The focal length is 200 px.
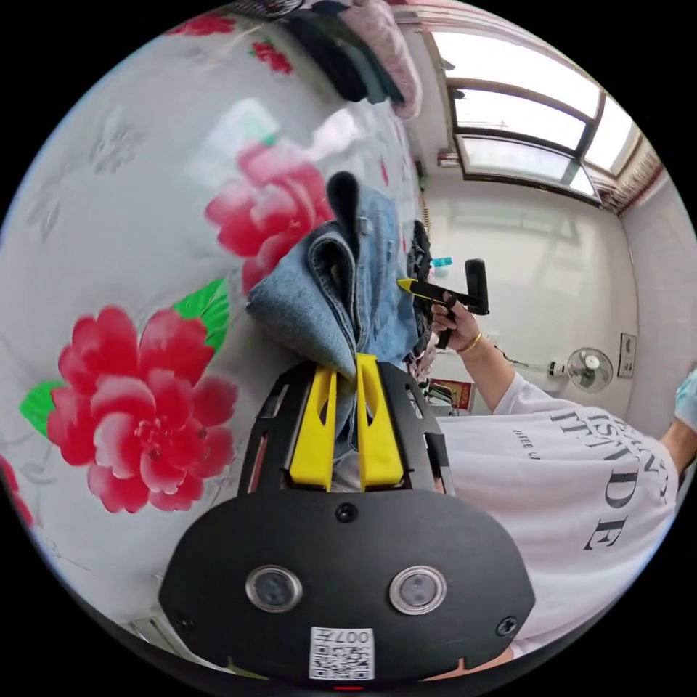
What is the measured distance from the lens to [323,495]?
1.97 inches

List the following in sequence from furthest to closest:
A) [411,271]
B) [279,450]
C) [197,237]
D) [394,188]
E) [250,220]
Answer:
[411,271]
[394,188]
[250,220]
[197,237]
[279,450]

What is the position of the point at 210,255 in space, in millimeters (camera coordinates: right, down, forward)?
(-90, -63, 105)

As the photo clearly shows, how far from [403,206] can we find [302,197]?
746 millimetres

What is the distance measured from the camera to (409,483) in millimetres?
58

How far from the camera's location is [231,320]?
0.128m

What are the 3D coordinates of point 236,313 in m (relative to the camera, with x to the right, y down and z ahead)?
(-0.081, -0.029, 0.131)

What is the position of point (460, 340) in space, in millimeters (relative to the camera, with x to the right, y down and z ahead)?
(239, -30, 409)

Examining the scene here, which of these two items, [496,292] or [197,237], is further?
[496,292]

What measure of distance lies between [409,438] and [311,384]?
52 millimetres

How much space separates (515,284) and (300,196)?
2047mm

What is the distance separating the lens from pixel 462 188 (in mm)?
1443

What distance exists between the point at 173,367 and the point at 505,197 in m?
2.478

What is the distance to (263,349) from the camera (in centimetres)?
15.8

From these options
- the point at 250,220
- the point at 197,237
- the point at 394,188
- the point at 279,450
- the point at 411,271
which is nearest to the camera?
the point at 279,450

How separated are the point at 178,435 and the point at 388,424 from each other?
12.4 cm

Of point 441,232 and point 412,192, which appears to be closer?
point 412,192

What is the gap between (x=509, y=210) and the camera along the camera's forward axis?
1.284 m

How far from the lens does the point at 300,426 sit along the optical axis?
0.078 metres

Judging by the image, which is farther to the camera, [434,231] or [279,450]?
[434,231]

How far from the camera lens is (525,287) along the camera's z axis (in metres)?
1.390

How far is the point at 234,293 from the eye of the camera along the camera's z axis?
12.6 cm
